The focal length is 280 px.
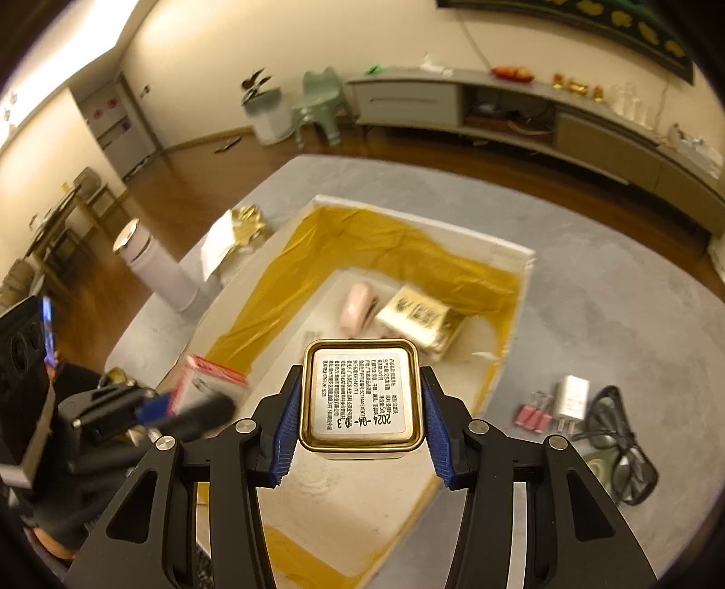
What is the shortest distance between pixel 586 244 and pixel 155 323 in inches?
28.99

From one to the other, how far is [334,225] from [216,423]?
0.233 meters

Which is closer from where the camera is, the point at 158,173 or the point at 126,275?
the point at 126,275

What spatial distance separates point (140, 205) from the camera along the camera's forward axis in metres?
2.333

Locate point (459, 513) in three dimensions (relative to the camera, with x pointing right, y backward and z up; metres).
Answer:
(0.091, -0.186, -0.192)

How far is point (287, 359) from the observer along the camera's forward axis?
316 mm

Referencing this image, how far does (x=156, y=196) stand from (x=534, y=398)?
3345 millimetres

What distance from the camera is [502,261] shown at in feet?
0.673

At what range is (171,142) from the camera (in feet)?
10.907

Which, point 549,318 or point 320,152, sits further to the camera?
point 320,152

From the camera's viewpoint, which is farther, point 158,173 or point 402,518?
point 158,173

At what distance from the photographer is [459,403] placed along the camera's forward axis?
0.294 ft

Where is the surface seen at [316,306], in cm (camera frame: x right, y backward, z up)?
(-5.2, -34.8, -0.7)

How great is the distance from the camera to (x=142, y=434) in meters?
0.097

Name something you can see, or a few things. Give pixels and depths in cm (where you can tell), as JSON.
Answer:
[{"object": "grey bench", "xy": [611, 317]}, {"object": "square gold-rimmed metal tin", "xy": [362, 400], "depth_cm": 9.9}, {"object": "staple box", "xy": [212, 380], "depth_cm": 12.8}, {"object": "white plug", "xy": [572, 399], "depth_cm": 19.7}]

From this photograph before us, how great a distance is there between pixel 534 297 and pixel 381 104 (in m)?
1.471

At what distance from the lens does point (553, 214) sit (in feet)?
1.172

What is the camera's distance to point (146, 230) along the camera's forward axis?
321 mm
